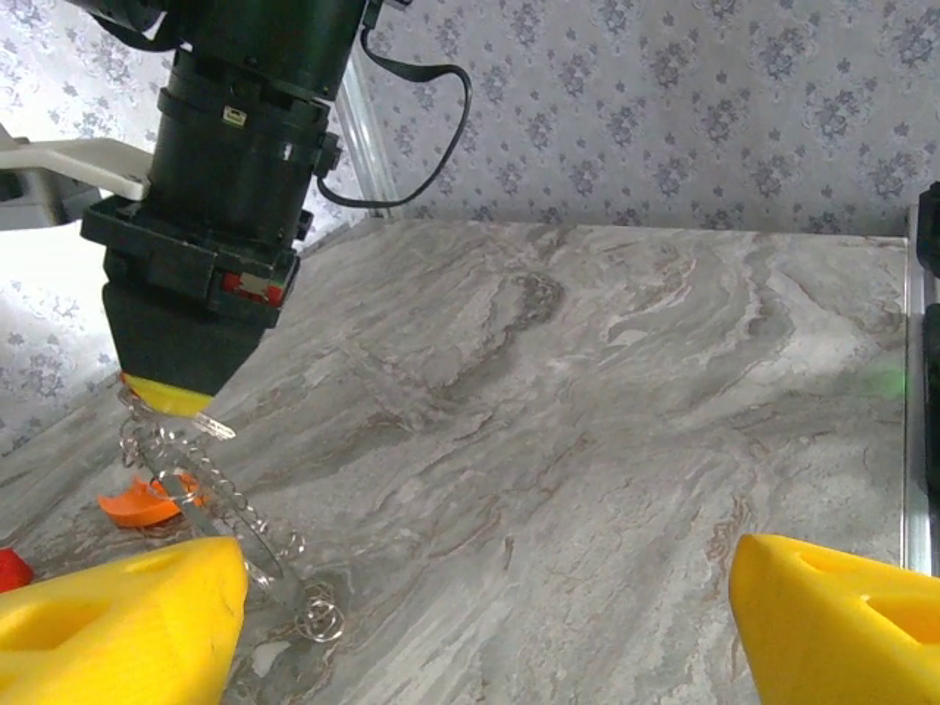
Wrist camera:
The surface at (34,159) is 26.9 centimeters above the table.
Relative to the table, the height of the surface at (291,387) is 0.0 centimeters.
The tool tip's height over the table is 21.4 centimeters.
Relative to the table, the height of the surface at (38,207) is 25.3 centimeters.
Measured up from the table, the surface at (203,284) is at 22.3 centimeters.
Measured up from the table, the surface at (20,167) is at 26.8 centimeters.
